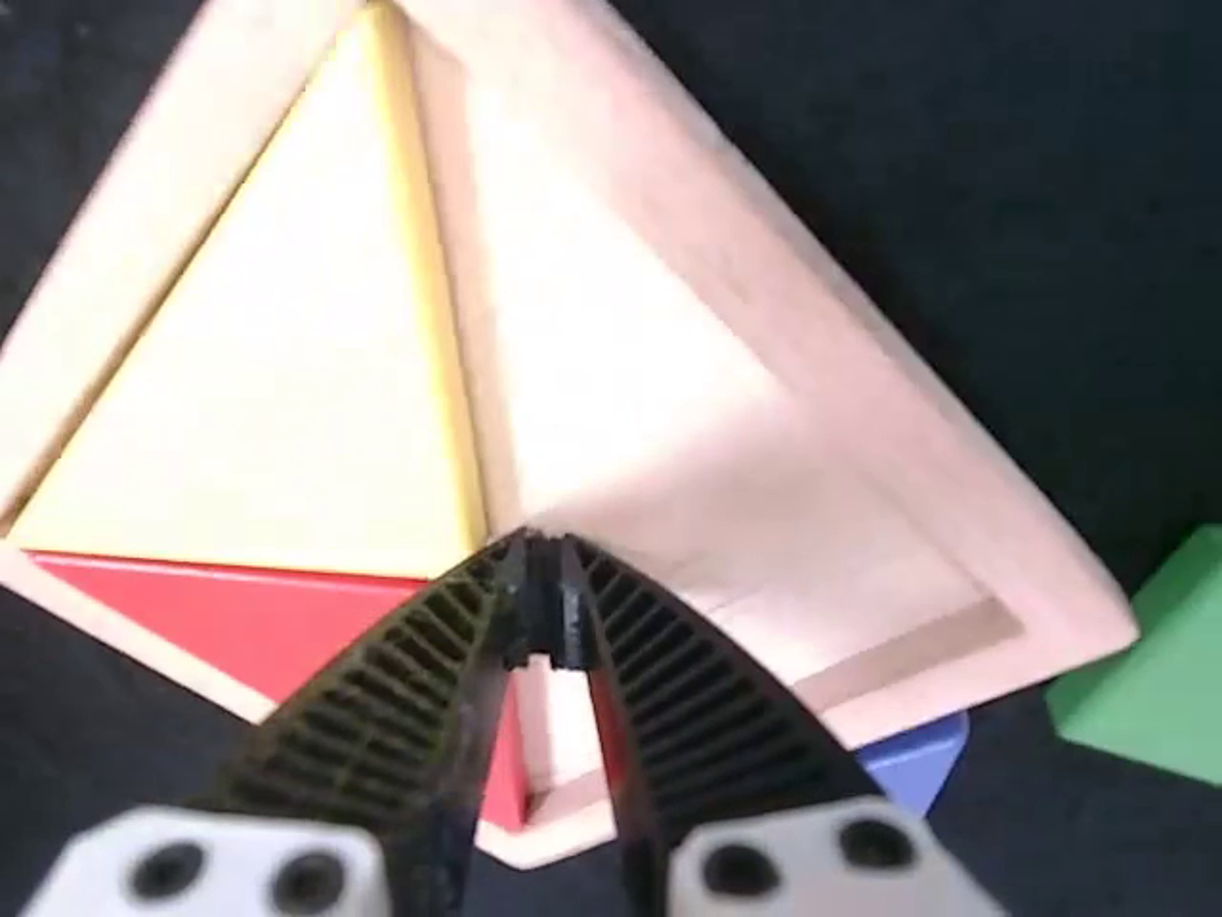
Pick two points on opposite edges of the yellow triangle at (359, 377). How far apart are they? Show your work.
Actual size ≈ 4.0 cm
Edge pixels: (190, 264), (473, 453)
Apparent size = √((473 − 190)² + (453 − 264)²) = 340 px
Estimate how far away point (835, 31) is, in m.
0.078
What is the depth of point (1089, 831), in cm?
15.4
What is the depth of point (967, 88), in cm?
7.9
